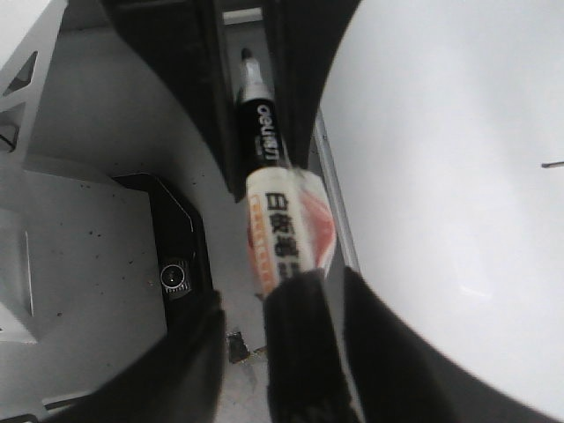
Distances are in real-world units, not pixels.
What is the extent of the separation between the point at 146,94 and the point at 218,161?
3.698 ft

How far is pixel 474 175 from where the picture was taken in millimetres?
339

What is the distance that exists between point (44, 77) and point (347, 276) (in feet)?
1.512

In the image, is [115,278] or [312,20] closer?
[312,20]

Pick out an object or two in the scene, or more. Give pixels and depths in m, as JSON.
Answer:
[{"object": "grey counter", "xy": [107, 248], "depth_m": 0.716}]

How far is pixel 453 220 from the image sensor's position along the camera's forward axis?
0.354 meters

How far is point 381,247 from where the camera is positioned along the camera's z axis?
16.31 inches

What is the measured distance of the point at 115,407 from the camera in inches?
2.54

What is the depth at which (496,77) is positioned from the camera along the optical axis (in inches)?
12.79

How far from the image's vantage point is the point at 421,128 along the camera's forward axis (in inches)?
14.80

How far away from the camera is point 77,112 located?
1148mm

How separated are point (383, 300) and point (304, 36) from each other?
1.115 ft

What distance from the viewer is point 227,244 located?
1.115 m

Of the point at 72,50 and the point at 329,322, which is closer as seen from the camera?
the point at 329,322

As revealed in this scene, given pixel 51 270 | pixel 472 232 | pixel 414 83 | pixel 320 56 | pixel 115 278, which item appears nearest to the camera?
pixel 320 56

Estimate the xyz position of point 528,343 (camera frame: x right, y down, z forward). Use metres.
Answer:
(0.176, 0.100, 0.309)

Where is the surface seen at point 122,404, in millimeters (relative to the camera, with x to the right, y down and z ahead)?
(-23, 30, 65)

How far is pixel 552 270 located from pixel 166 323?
0.750m
